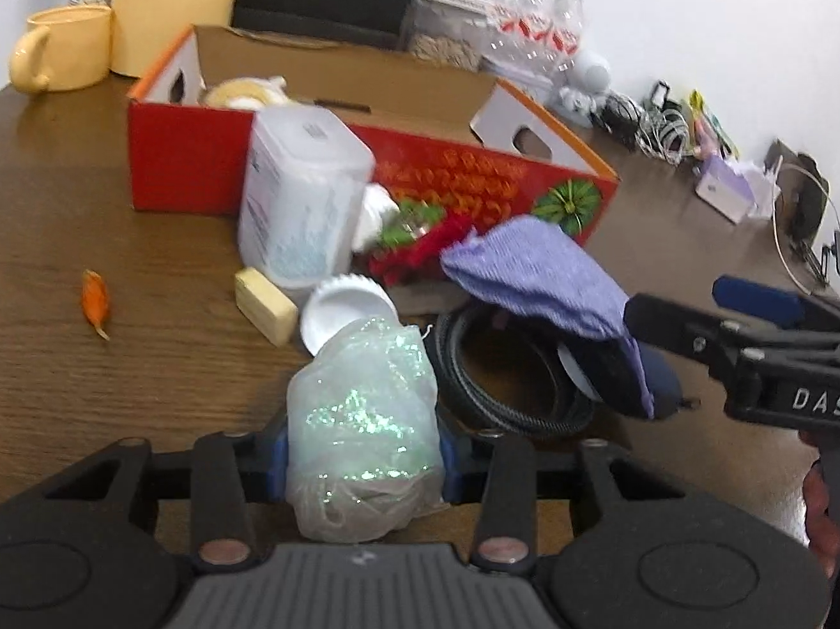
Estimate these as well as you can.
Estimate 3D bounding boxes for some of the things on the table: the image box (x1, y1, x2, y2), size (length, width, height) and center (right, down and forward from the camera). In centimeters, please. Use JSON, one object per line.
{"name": "beige rectangular block", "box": [235, 267, 299, 346], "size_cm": [3.4, 0.9, 2.4], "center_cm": [-7.0, -0.1, 20.5]}

